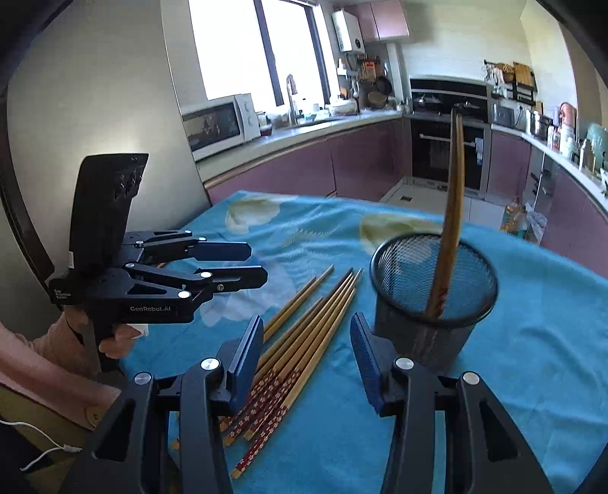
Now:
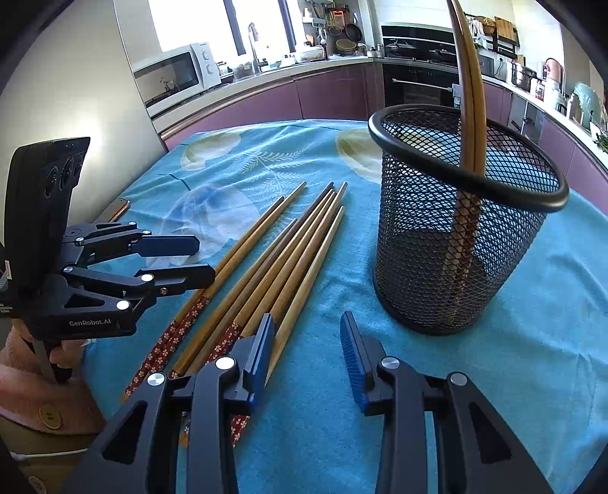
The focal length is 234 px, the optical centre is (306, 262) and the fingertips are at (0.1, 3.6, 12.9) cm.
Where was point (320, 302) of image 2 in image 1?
[333, 359]
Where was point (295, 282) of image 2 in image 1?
[317, 344]
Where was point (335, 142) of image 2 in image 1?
[358, 226]
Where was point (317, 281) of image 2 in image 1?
[332, 343]
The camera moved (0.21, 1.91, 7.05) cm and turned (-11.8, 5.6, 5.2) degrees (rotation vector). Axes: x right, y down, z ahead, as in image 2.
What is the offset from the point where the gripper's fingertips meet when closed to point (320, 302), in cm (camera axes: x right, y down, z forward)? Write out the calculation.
Same point in image 1: (333, 359)
Lens distortion: small
Corrected for the turn = (333, 359) rotated by (11.8, -5.6, -5.2) degrees = (315, 304)
Parallax in x = 315 - 320 = -5 px, too small to triangulate
Estimated depth ≈ 13.9 cm
Right of the camera = (x - centre x) × depth / focal length = (320 - 306) × 13.9 / 234 = 0.8 cm
Down from the camera = (y - centre y) × depth / focal length = (302 - 262) × 13.9 / 234 = 2.4 cm
Offset = (right, down, depth) - fingertips = (0.8, 2.4, 13.9) - (0.1, 3.6, 12.9) = (0.7, -1.2, 1.0) cm
Between the fingers? maybe
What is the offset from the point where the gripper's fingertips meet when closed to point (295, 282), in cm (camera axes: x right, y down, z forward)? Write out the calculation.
Same point in image 1: (317, 344)
Lens distortion: too large to triangulate
Estimated depth ≈ 14.8 cm
Right of the camera = (x - centre x) × depth / focal length = (295 - 306) × 14.8 / 234 = -0.7 cm
Down from the camera = (y - centre y) × depth / focal length = (282 - 262) × 14.8 / 234 = 1.3 cm
Offset = (right, down, depth) - fingertips = (-0.7, 1.3, 14.8) - (0.1, 3.6, 12.9) = (-0.8, -2.3, 1.9) cm
Between the fingers? no
